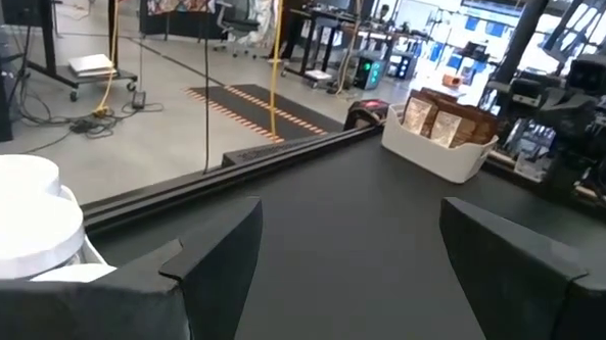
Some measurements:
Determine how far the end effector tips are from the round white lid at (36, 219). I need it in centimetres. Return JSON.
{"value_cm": 14.4}
